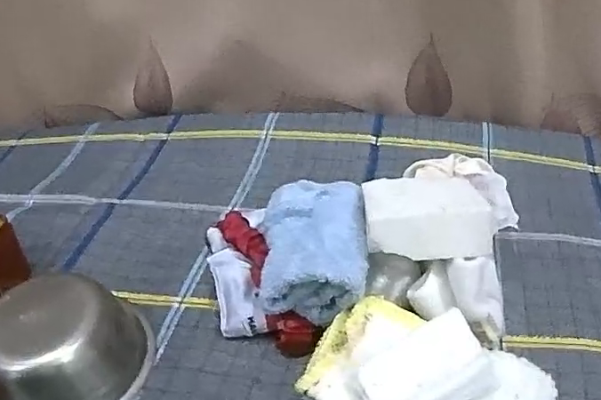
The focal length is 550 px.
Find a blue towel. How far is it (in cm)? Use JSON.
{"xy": [316, 268], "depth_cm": 28.9}
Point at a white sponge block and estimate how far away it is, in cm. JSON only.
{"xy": [425, 220], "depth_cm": 28.5}
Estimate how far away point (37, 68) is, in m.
0.553
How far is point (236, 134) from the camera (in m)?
0.515
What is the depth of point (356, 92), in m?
0.510
